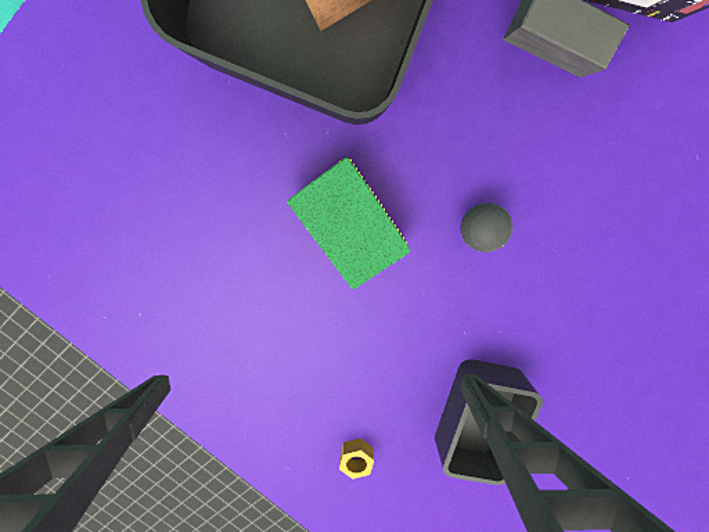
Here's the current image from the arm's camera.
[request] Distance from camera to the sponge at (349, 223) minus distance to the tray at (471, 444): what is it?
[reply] About -10.7 centimeters.
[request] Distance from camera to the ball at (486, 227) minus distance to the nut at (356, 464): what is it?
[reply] About -10.5 centimeters.
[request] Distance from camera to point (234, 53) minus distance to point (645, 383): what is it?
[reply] About -9.0 centimeters.
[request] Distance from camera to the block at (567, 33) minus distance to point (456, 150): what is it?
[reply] About -5.3 centimeters.
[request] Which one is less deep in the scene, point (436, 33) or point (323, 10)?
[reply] Point (323, 10).
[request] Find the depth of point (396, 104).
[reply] About 29.2 centimeters.
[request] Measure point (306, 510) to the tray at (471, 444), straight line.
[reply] About 19.7 centimeters.
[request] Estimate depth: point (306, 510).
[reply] About 41.4 centimeters.
